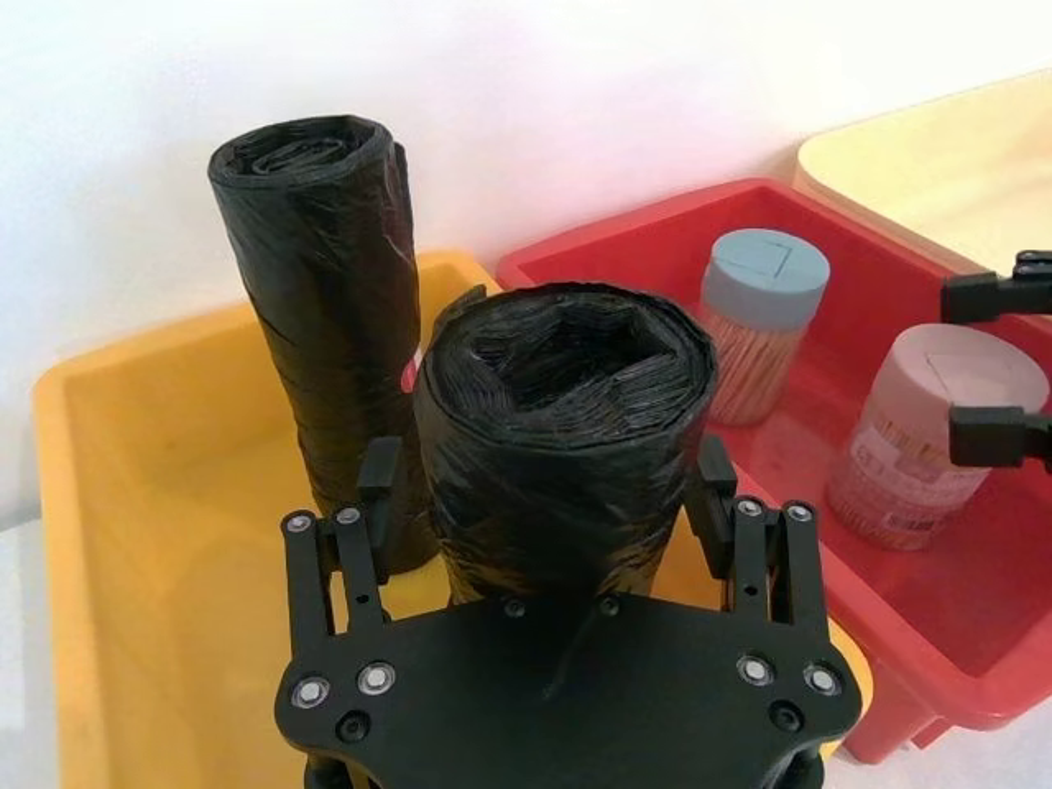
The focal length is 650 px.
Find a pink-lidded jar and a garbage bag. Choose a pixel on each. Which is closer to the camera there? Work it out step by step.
Pink-lidded jar: pixel (896, 489), depth ~ 24.8 cm
Garbage bag: pixel (313, 193), depth ~ 15.3 cm
Comparison: 15.3 < 24.8
Closer to the camera: garbage bag
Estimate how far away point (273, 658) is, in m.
0.233
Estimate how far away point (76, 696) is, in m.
0.158
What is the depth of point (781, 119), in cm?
38.0
